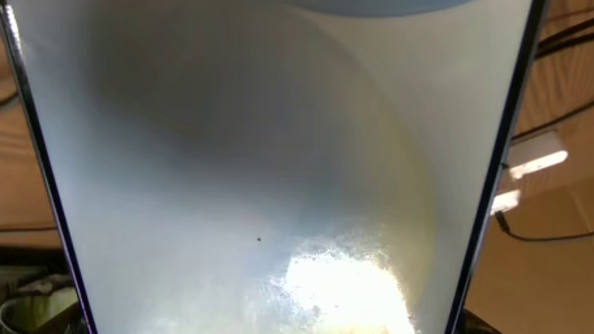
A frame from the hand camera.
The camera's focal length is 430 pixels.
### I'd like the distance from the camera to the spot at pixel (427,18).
about 6.2 cm

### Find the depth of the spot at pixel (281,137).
about 6.9 cm

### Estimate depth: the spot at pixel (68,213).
about 7.3 cm

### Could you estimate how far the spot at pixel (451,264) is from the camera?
about 7.9 cm

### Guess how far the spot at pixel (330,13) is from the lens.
about 6.1 cm

